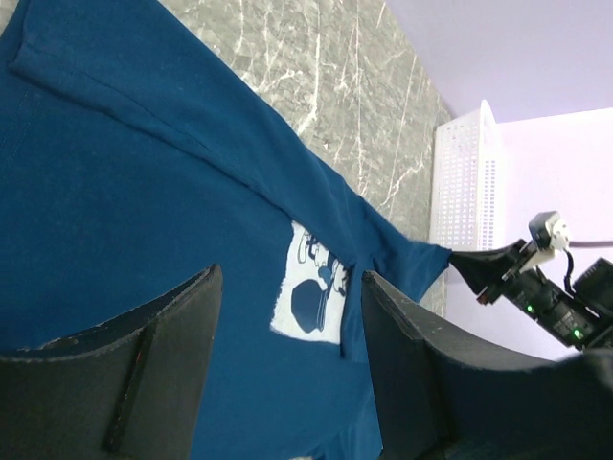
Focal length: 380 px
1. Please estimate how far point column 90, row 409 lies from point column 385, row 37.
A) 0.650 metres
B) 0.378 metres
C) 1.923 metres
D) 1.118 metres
A
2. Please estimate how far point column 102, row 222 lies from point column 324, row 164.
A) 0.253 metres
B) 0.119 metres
A
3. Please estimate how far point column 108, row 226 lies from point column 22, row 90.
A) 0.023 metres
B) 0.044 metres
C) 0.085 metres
C
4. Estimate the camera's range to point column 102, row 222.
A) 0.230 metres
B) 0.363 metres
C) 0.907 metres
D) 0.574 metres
A
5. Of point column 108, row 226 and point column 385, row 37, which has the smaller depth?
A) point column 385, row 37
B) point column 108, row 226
B
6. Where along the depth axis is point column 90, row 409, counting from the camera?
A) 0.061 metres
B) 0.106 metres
A
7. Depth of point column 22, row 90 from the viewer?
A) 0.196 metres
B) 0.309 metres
A
